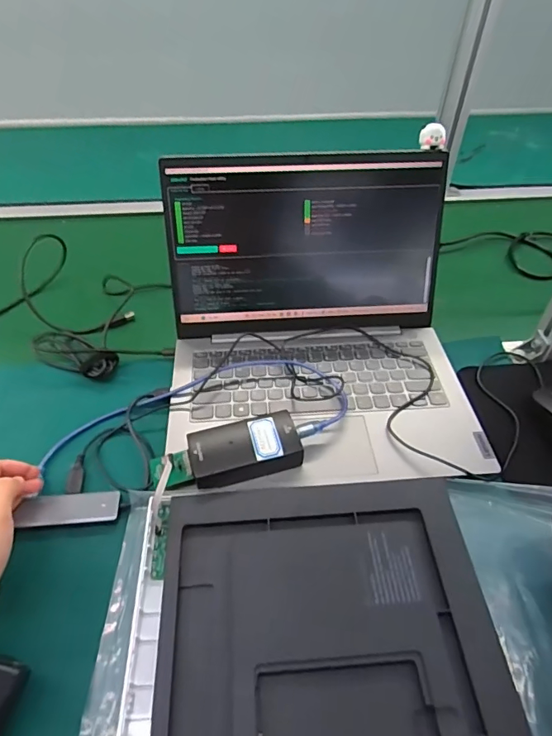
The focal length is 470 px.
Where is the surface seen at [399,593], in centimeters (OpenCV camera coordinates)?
(9.6, 17.6, 36.6)

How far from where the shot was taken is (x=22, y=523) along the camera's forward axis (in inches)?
16.44

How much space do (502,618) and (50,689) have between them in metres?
0.35

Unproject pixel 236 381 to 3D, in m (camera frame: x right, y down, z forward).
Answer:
(-0.045, 0.016, 0.535)

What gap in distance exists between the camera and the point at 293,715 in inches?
12.64

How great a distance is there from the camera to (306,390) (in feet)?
1.73

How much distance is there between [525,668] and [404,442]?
0.671 ft

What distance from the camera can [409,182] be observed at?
541mm

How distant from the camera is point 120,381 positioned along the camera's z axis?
21.38 inches

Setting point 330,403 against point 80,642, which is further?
point 330,403

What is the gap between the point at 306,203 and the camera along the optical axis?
541mm

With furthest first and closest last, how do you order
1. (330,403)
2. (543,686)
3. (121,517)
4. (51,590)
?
(330,403) > (121,517) > (51,590) > (543,686)

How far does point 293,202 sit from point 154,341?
262mm

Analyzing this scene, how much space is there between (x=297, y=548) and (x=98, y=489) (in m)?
0.20

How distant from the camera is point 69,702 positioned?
333mm

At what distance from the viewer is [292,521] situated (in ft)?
1.34

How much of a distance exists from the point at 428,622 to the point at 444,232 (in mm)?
667

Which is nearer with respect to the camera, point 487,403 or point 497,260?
point 487,403

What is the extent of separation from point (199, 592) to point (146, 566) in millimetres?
51

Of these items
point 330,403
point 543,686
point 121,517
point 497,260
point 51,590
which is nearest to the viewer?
point 543,686

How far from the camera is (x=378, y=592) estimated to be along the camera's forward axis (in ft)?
1.20

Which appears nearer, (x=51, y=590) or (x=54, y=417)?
(x=51, y=590)

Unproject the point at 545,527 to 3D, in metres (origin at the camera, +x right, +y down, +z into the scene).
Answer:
(0.238, 0.140, 0.413)
